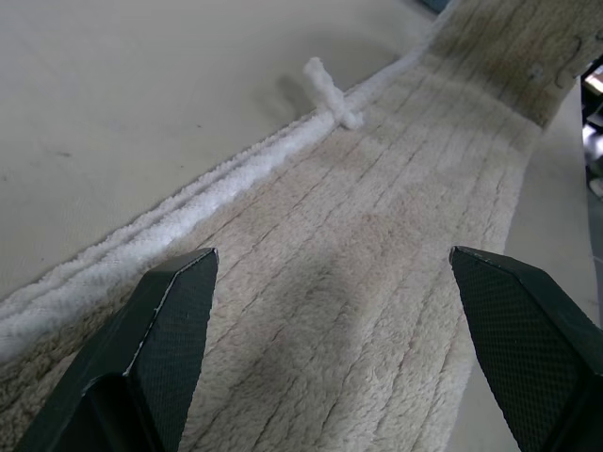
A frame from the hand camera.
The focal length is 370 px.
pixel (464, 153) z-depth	8 inches
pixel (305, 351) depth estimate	4 inches
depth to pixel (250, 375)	4 inches
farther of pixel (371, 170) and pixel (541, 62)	pixel (541, 62)
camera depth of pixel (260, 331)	4 inches
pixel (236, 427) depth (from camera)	4 inches
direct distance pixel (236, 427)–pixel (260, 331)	1 inch
